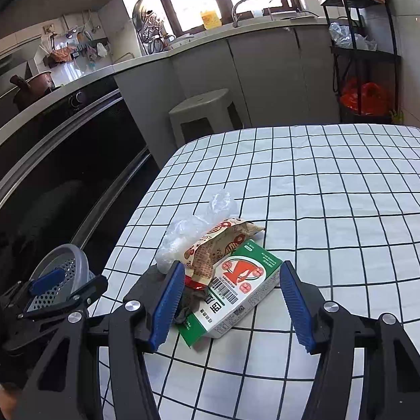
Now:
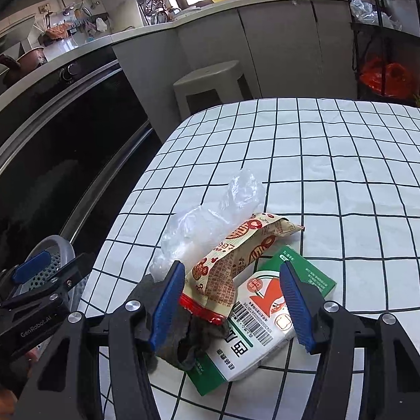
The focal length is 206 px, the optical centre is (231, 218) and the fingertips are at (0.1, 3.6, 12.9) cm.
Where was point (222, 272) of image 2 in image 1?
[204, 255]
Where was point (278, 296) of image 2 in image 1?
[242, 272]
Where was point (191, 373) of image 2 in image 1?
[181, 328]
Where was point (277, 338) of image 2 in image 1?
[241, 299]
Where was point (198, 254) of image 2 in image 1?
[188, 245]
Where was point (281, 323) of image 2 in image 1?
[243, 289]
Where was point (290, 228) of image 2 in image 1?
[254, 228]
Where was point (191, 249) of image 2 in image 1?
[183, 242]
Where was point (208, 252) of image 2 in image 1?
[194, 242]
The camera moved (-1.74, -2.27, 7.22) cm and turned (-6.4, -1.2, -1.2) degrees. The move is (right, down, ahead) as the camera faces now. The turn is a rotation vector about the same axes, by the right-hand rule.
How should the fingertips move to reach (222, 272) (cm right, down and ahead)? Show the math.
In image 1: (204, 255)
Lens distortion: small
Corrected for the turn = (204, 255) rotated by (6.4, 1.2, 1.2) degrees = (208, 231)
Disparity in y = 231 - 272 = -41 px
Pixels from centre = 231 - 218 = 13 px
Depth = (focal length * move down - pixels from centre * move ahead) / disparity = (206 * (-2.27) - 13 * 7.22) / (-41) = (-467.62 - 93.86) / (-41) = -561.48 / (-41) = 13.7 cm
Right of the camera = (x - centre x) * depth / focal length = (222 - 231) * 13.7 / 206 = -0.6 cm
Down from the camera = (y - centre y) * depth / focal length = (272 - 218) * 13.7 / 206 = 3.6 cm
Offset = (right, down, depth) - fingertips = (-0.6, 3.6, 13.7) - (0.1, 3.6, 12.9) = (-0.7, 0.0, 0.8) cm
If I closed now, would that point be between the fingertips? maybe
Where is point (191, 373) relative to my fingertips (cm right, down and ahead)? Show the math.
In image 1: (181, 328)
Lens distortion: too large to triangulate
Estimated depth ≈ 11.1 cm
Right of the camera ≈ -2.8 cm
Down from the camera ≈ 10.8 cm
Offset = (right, down, depth) - fingertips = (-2.8, 10.8, 11.1) - (0.1, 3.6, 12.9) = (-2.9, 7.2, -1.8) cm
If I closed now, would that point be between the fingertips? no
